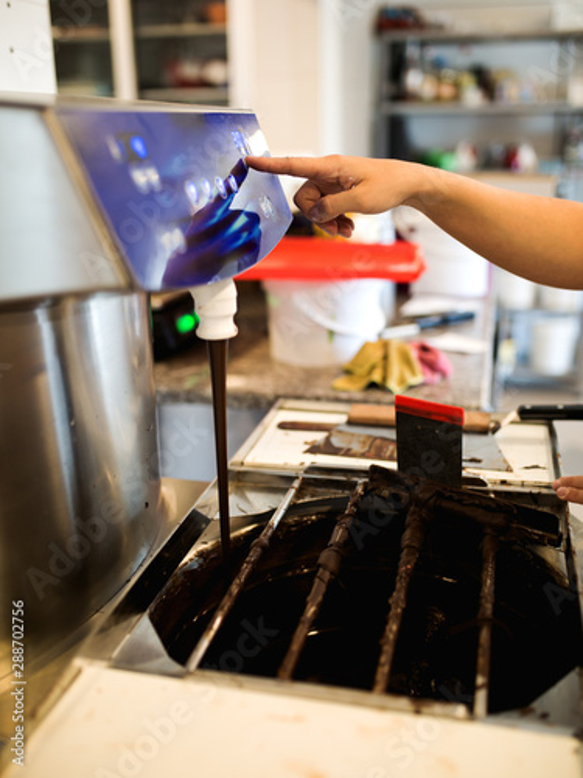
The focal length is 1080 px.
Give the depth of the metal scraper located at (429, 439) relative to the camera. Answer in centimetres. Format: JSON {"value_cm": 137.3}
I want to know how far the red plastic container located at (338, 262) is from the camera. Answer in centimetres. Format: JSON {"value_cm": 206.8}
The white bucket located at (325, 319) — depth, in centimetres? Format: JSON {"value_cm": 210.6}
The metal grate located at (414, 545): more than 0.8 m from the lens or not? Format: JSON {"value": true}
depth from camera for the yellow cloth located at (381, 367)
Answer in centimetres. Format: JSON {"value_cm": 198.5}
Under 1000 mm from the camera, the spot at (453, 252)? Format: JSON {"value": false}
